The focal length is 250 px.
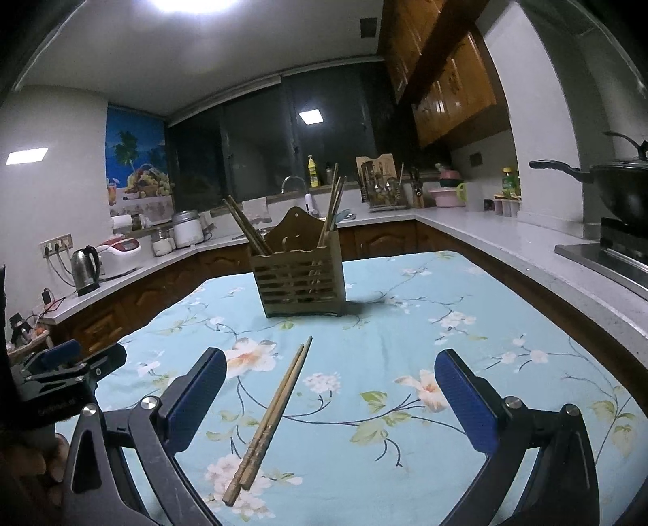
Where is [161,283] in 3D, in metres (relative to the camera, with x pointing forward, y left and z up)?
(1.199, 0.962, -0.034)

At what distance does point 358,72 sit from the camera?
165.2 centimetres

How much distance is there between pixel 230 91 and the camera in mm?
1764

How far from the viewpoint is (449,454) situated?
0.458 feet

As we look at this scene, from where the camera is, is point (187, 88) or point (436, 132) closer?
point (436, 132)

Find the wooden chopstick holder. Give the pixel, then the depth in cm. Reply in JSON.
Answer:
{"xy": [299, 278], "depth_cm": 40.7}

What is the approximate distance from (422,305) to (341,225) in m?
1.057

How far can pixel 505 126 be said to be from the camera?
33.14 inches

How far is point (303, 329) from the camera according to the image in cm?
38.2

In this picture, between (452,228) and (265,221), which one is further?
(265,221)

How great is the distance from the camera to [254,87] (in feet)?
5.733

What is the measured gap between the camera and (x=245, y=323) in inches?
16.88

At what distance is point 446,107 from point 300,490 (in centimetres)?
155.9

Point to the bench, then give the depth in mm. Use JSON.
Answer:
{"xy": [506, 323], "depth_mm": 280}

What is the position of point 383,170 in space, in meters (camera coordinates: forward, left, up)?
(1.611, -0.377, 0.750)

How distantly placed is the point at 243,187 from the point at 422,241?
1.673 meters

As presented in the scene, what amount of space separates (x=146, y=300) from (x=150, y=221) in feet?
3.394

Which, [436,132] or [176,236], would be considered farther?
[176,236]

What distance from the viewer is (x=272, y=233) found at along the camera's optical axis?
45.7cm
